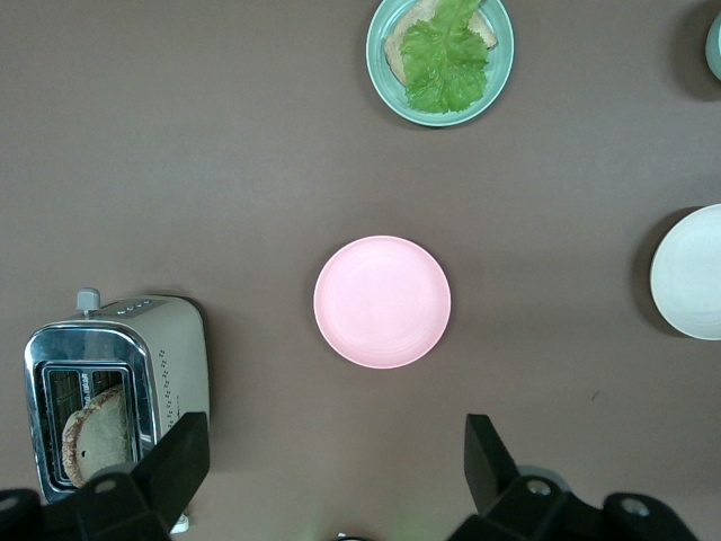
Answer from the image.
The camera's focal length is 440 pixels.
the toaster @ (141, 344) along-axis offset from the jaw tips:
33.0 cm
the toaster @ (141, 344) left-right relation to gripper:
Left
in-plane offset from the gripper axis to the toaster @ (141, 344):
24.6 cm left, 4.6 cm down
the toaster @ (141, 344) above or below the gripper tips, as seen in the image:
Above
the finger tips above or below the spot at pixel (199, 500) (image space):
Above
